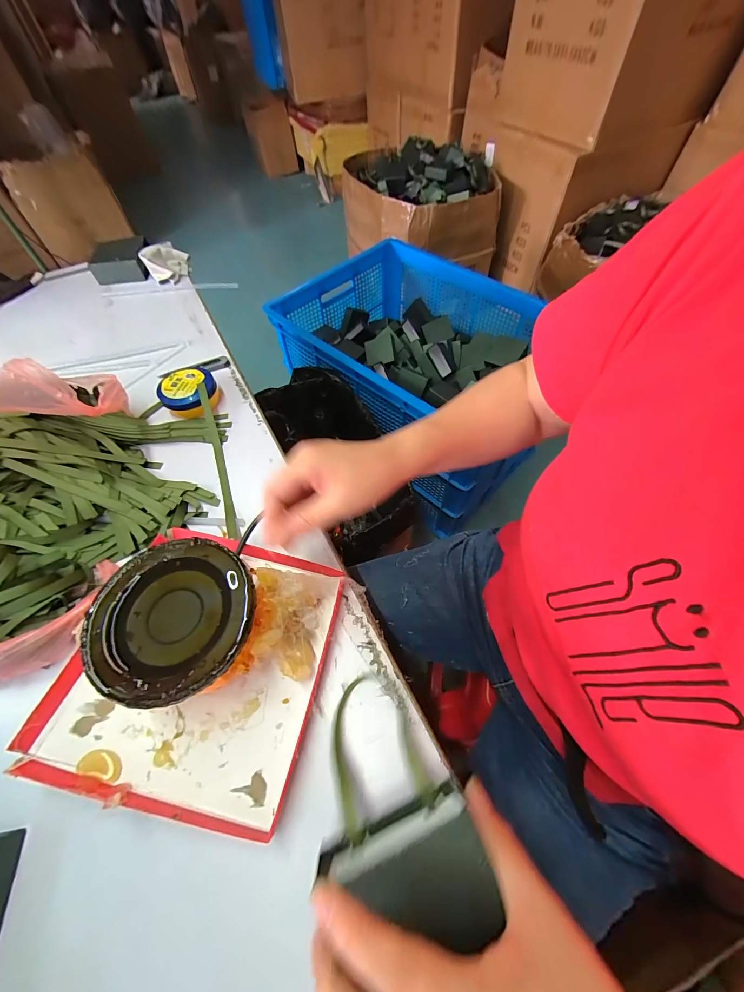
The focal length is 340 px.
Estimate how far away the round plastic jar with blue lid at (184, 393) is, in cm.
46.4
